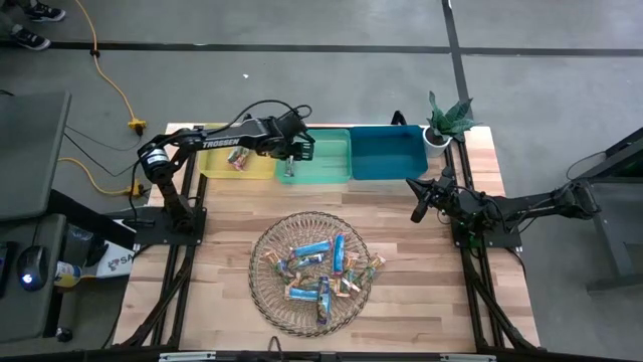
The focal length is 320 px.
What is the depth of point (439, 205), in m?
0.891
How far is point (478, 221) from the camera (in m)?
0.916
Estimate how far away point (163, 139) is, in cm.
71.8
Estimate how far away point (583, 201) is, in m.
0.850
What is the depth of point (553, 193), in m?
0.833
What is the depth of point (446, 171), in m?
0.926
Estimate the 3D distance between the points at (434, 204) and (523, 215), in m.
0.250
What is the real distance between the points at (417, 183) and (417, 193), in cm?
2.9
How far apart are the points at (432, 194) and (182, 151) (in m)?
0.664
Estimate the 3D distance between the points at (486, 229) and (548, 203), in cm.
16.5
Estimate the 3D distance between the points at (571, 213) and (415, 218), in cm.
40.4
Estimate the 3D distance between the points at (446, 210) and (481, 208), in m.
0.110
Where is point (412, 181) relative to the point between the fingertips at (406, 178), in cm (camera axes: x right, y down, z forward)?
1.4, 0.9, -1.5
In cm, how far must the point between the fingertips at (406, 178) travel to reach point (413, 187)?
3.5
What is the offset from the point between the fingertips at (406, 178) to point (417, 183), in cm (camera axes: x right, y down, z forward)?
2.9, 1.5, -1.4
